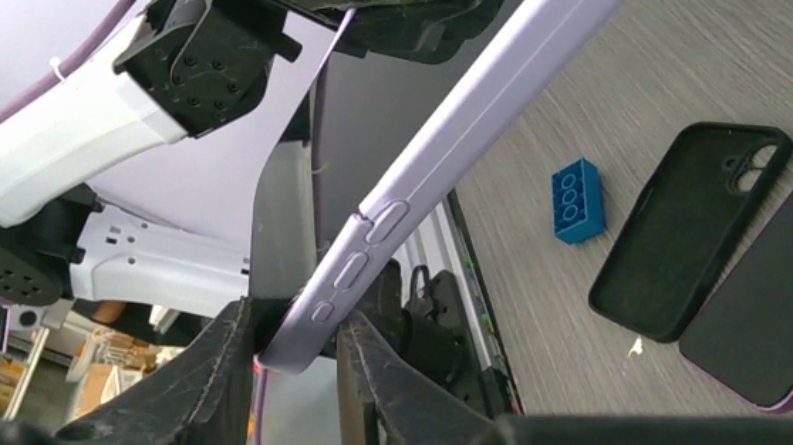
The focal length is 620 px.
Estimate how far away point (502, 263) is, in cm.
56.3
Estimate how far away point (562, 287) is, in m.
0.49
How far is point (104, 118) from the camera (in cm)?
33.6
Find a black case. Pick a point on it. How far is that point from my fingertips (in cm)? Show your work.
Where the fingertips would meet: at (293, 316), depth: about 14.9 cm
Black case: at (694, 212), depth: about 40.4 cm
Ahead = object depth - fingertip depth = 40.4 - 14.9 = 25.5 cm
Right of the fingertips: about 26.0 cm
Down from the fingertips: about -3.9 cm
Distance = sqrt(ahead^2 + right^2 + down^2) = sqrt(25.5^2 + 26.0^2 + (-3.9)^2) = 36.6 cm
